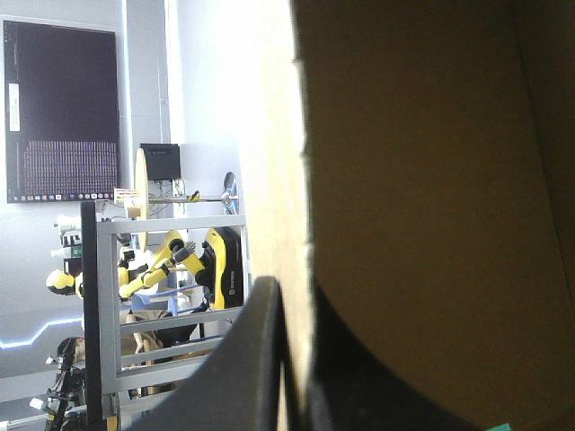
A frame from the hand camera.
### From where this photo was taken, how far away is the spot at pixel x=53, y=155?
The depth of the spot at pixel x=53, y=155 is 4.27m.

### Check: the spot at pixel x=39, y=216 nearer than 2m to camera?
no

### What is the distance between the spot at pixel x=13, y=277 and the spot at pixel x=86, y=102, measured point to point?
In the real scene, the spot at pixel x=13, y=277 and the spot at pixel x=86, y=102 are separated by 1.76m, point to point.

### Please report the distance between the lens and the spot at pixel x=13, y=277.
In this image, the depth of the spot at pixel x=13, y=277 is roughly 4.07m.

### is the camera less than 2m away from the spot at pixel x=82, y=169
no

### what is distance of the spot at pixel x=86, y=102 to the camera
From where the picture was taken, the spot at pixel x=86, y=102 is about 4.40m away.

